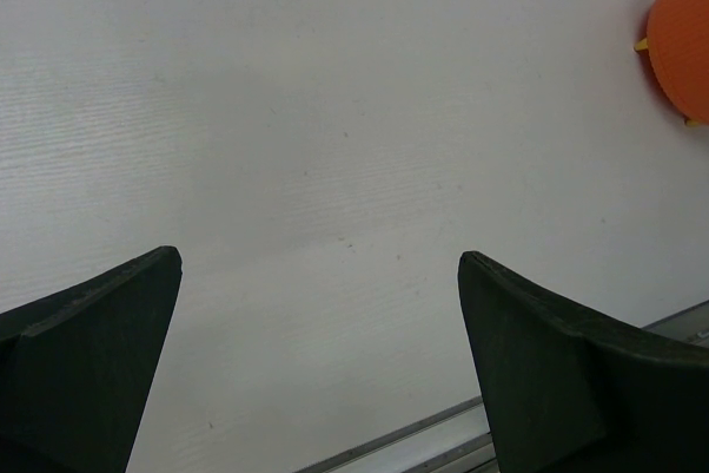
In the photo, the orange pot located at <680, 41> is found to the right of the gripper.
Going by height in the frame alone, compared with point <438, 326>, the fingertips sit higher.
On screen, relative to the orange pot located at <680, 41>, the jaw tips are lower.
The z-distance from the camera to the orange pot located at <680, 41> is 36.7 cm.
